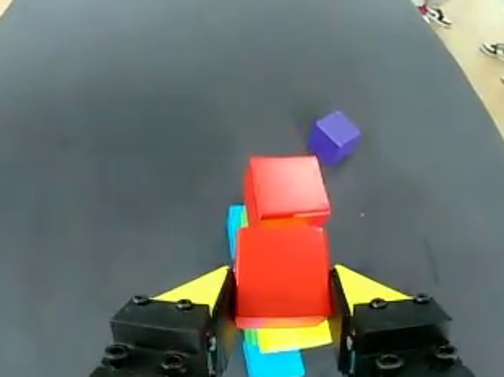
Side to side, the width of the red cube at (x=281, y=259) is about 1 in.
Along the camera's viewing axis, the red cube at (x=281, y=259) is 4 in out.
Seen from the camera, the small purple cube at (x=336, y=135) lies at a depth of 11 in.
